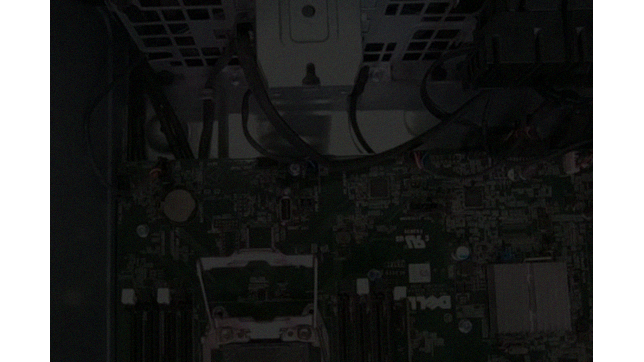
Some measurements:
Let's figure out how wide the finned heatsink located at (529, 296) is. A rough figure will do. roughly 5 centimeters
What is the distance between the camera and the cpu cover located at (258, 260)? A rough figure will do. 29 centimeters from the camera.
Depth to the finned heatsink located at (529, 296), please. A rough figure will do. Approximately 28 centimeters.
